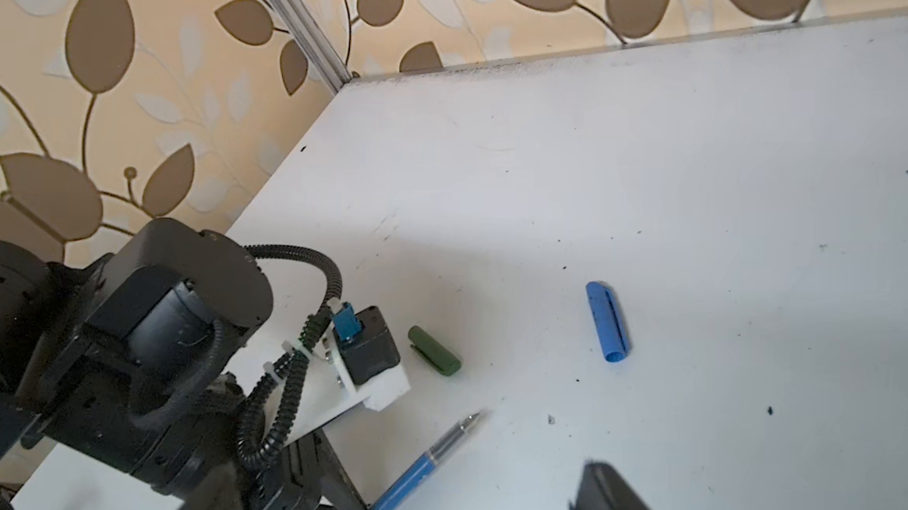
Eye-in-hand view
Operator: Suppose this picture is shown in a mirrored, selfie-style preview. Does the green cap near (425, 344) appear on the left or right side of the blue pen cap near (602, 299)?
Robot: right
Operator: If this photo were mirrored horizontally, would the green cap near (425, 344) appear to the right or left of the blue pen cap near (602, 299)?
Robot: right
